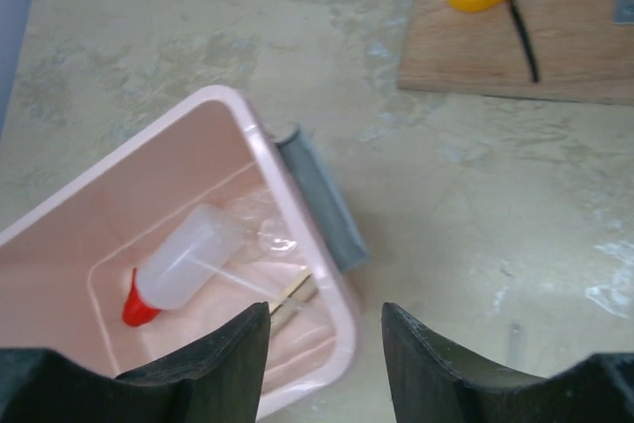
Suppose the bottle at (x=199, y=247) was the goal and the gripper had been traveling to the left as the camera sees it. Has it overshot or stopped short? Stopped short.
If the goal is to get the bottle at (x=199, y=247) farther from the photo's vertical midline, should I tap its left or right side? Right.
